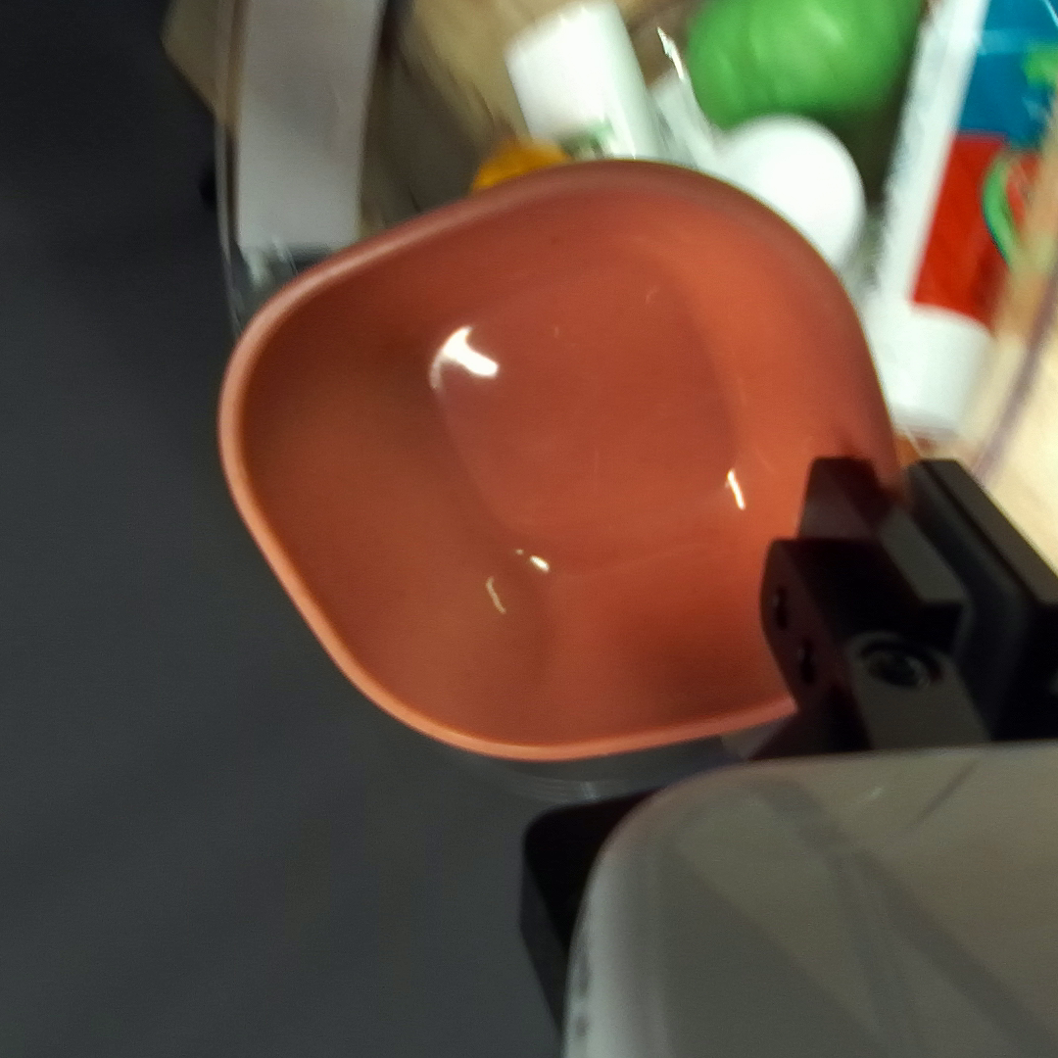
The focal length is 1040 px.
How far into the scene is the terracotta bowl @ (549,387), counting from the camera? about 186 mm
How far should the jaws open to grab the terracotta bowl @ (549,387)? about 93 mm
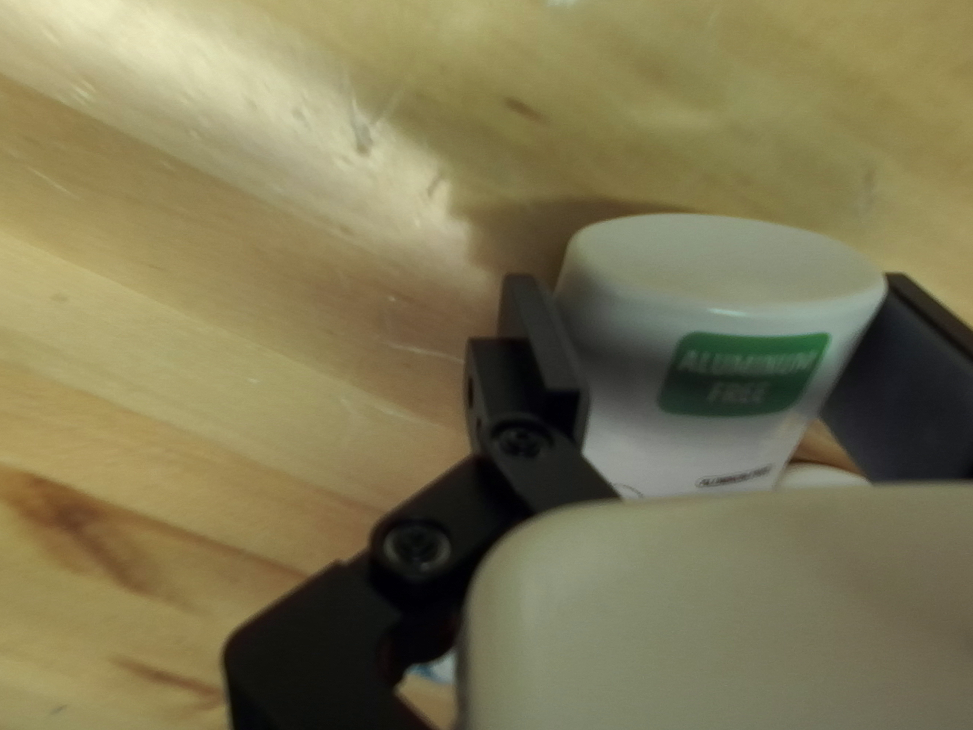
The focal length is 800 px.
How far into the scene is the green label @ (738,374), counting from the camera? about 133 mm
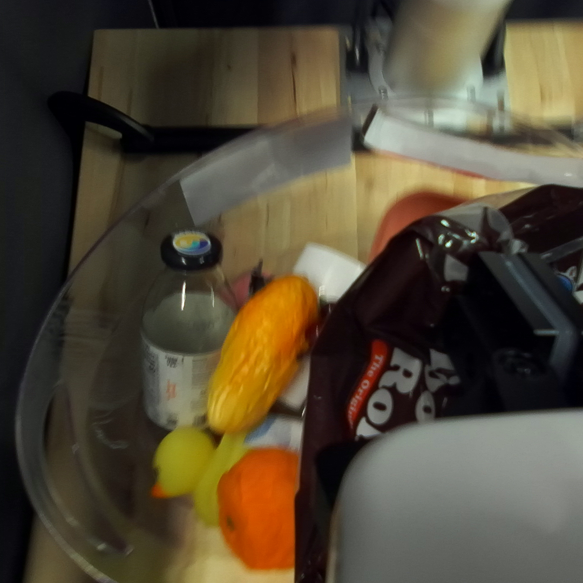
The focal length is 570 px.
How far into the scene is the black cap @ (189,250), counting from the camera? about 378 mm
